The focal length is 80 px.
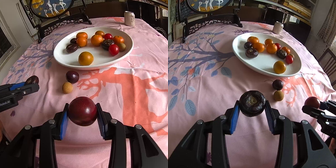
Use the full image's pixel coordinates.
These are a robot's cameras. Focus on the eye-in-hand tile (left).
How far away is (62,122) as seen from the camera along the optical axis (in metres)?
0.076

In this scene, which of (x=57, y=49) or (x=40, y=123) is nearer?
(x=40, y=123)

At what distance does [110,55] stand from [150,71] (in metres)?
0.116

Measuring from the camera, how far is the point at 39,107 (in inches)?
7.10

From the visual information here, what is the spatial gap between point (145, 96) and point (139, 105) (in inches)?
0.96

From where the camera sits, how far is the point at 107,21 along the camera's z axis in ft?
1.447

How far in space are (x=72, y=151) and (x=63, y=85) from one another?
131 mm

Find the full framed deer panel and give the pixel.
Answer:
(51, 4)

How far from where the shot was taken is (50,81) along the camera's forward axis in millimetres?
220

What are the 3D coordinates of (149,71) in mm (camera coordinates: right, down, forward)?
(159, -29, 160)

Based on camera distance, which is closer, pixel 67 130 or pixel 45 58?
pixel 67 130

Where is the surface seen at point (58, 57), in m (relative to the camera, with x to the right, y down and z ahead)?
(-0.077, -0.080, 0.234)

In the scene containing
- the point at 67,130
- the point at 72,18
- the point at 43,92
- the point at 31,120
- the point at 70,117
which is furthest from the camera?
the point at 72,18

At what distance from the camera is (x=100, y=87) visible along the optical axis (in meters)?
0.176

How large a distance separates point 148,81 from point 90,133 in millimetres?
162

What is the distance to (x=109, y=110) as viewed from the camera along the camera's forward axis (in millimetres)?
143

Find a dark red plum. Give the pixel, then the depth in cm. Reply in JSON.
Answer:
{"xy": [82, 110], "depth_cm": 9.3}

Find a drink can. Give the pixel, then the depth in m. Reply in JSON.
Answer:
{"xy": [129, 18], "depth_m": 0.305}

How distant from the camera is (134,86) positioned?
0.154 meters

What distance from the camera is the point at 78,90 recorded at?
0.605 ft
